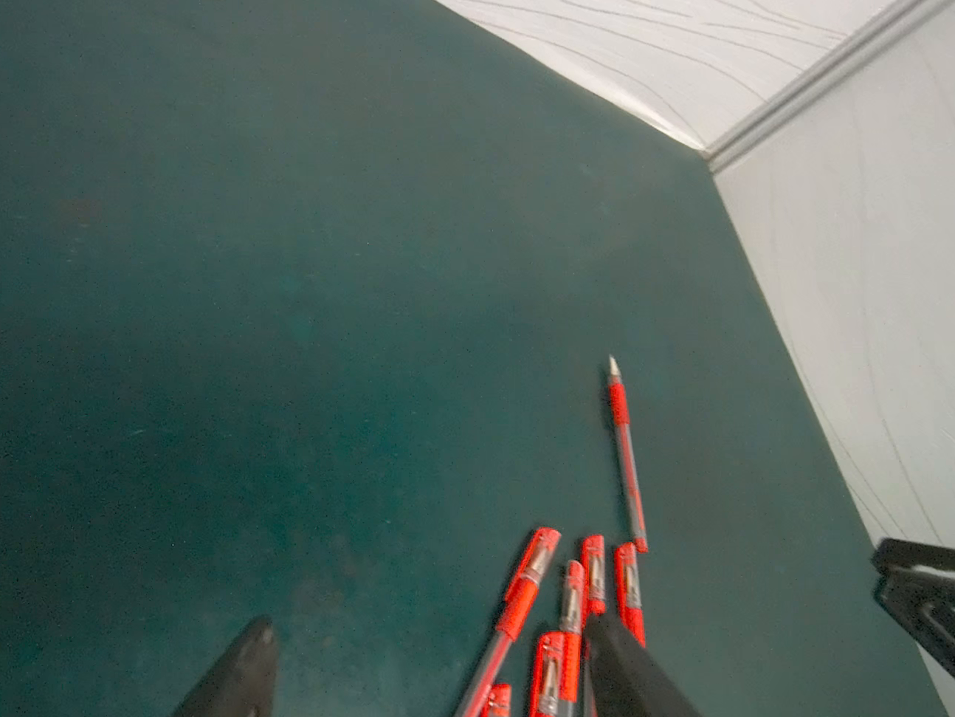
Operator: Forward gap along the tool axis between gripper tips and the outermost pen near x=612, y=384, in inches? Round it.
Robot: 10 in
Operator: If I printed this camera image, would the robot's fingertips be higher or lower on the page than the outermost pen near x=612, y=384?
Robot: lower
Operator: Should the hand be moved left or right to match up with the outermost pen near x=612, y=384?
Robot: right
